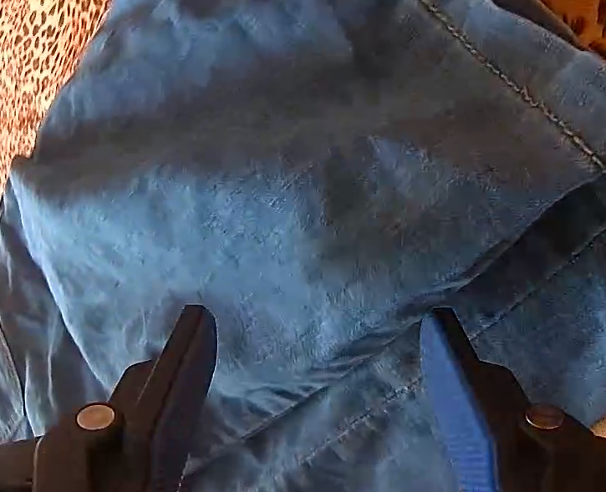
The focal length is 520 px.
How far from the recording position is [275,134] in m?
0.150

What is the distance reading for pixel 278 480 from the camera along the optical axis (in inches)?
6.94

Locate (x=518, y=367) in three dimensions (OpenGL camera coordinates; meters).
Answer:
(0.056, -0.033, -0.125)

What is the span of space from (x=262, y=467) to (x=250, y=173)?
11.0 cm

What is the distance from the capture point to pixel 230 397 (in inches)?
7.15

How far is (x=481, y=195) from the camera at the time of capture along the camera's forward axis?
0.112 m

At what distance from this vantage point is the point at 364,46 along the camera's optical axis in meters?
0.137

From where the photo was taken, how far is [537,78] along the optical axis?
0.109m

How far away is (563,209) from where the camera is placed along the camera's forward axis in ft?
0.373

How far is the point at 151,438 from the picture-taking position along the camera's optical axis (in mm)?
79

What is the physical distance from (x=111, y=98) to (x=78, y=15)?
13.4 centimetres

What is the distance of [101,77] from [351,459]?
18.5 centimetres

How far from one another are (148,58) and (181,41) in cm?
2.0

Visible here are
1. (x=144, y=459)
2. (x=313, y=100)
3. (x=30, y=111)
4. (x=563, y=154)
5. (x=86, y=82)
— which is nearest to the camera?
(x=144, y=459)

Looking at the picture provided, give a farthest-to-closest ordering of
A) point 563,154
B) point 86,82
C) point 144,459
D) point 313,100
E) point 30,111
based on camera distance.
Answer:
1. point 30,111
2. point 86,82
3. point 313,100
4. point 563,154
5. point 144,459

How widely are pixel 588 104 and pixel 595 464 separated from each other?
0.253 ft

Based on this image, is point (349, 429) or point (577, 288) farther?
point (349, 429)

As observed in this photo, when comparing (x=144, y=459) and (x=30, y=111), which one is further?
(x=30, y=111)

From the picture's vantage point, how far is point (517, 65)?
11.2 cm

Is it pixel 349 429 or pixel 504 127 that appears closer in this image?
pixel 504 127

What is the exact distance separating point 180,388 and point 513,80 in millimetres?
103

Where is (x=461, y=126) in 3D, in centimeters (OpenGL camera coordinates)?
(3.9, 2.8, -11.8)

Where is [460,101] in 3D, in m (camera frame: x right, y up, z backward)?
(0.040, 0.035, -0.120)
